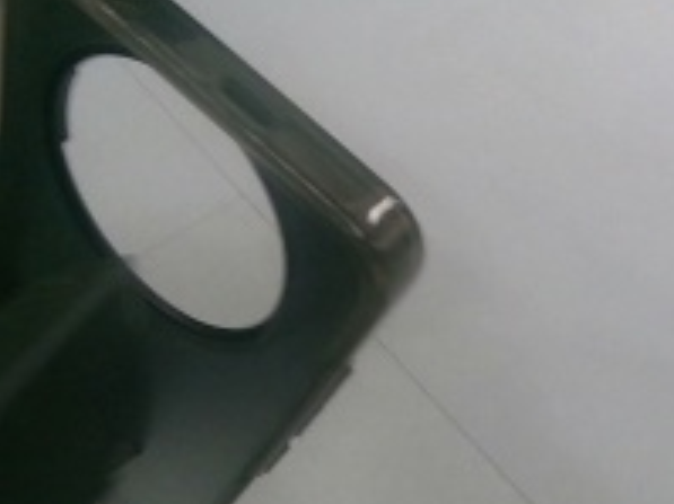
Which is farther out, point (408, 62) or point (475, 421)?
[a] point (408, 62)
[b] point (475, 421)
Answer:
[a] point (408, 62)
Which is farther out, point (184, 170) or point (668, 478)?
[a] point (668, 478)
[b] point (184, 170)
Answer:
[b] point (184, 170)
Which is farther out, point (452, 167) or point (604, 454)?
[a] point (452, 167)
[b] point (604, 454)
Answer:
[a] point (452, 167)
